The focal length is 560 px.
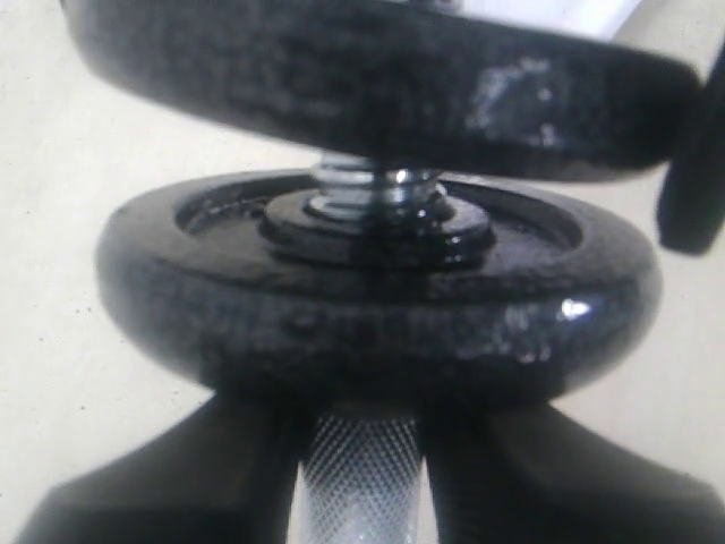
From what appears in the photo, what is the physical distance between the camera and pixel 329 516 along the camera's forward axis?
0.327 feet

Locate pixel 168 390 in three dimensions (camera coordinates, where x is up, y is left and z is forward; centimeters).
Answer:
(-6.5, 8.7, 25.4)

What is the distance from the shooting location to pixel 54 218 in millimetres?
285

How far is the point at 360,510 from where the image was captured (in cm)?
9.8

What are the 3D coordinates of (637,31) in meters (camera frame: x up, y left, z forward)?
(0.089, -0.114, 0.231)

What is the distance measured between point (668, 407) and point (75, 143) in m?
0.295

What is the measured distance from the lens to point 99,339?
26.7cm

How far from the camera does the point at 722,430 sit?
0.707 ft

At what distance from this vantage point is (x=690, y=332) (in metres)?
0.223

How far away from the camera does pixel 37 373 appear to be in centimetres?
26.8

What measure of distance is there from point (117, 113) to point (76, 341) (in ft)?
0.372

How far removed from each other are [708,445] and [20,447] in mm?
293

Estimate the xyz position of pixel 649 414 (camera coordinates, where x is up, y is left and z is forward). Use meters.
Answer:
(-0.065, -0.113, 0.220)

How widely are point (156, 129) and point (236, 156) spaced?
0.043 meters

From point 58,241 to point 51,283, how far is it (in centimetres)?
2.1

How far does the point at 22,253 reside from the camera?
28.5 cm

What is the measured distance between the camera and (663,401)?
220 mm

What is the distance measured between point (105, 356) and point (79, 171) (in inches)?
3.71
